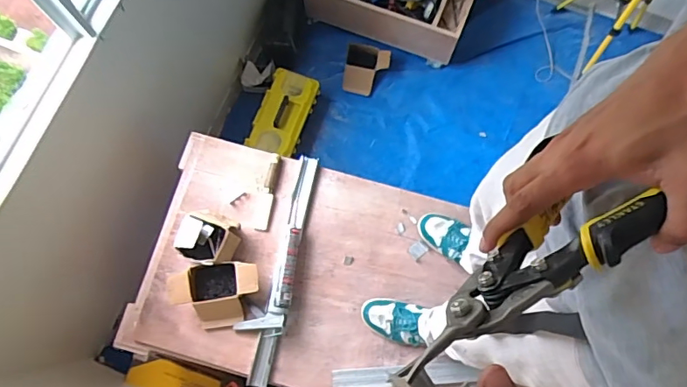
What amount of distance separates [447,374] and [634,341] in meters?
1.077

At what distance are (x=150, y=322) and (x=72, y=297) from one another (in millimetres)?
968

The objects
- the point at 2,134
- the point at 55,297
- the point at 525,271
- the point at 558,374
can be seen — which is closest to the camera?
the point at 525,271

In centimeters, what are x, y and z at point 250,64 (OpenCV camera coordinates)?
(-43.5, -60.2, 234.2)

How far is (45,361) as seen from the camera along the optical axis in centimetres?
199.3

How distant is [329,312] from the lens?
4.598ft

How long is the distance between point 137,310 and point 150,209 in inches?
42.61

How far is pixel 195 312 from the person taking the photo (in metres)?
1.388

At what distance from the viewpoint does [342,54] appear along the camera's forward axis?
98.03 inches

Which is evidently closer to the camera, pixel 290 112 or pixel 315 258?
pixel 315 258

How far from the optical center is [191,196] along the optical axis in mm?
1477

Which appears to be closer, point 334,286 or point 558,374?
point 558,374

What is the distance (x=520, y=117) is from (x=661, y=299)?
219.7 cm

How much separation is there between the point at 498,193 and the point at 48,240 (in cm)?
200.0

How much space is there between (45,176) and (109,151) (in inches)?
10.57

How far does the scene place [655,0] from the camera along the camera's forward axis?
2.224 meters

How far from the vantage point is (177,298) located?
51.85 inches

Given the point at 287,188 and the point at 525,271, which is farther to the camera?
the point at 287,188

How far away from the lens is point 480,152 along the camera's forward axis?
2353 millimetres

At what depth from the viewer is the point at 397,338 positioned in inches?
53.50

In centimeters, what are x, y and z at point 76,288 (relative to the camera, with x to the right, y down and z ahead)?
(-114.7, 40.7, 215.3)

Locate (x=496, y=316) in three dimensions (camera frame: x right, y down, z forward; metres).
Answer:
(0.086, 0.069, 0.280)

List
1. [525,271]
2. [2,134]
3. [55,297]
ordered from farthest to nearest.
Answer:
[55,297], [2,134], [525,271]
